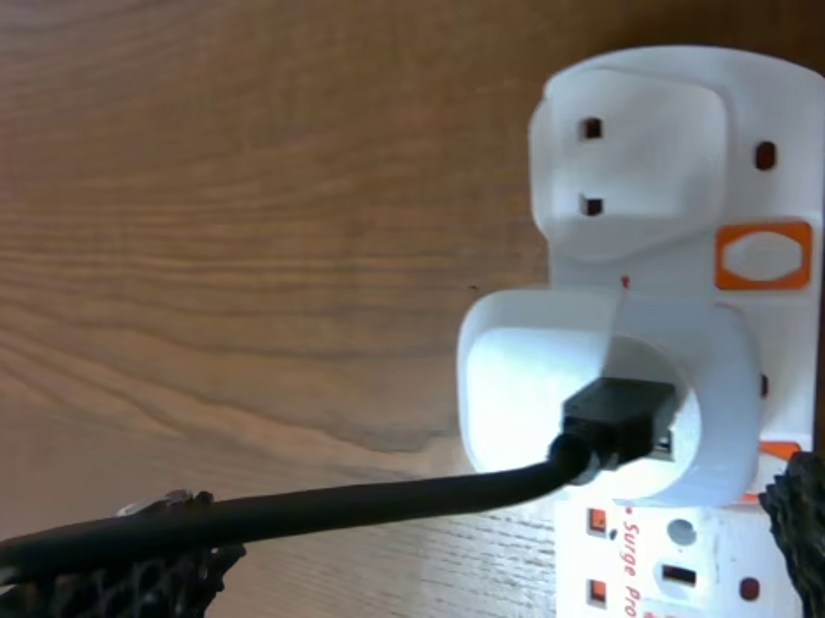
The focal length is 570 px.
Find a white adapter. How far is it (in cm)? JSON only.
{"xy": [680, 129], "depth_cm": 13.3}
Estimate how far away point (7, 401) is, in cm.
34.4
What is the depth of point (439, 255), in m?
0.198
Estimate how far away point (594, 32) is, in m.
0.166
